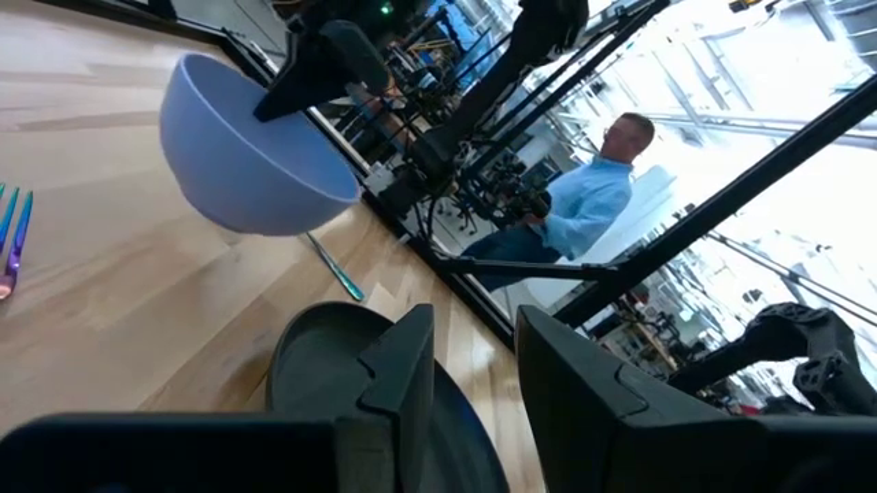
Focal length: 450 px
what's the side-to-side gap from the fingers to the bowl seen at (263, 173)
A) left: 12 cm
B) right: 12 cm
A) left: 12 cm
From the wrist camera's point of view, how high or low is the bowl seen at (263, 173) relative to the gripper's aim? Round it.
up: 1 cm
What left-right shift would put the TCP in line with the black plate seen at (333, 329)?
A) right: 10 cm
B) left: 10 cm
B) left: 10 cm
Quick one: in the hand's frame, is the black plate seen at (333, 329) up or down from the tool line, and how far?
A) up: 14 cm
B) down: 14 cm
B) down: 14 cm
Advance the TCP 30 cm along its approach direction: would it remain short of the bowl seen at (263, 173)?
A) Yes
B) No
B) No
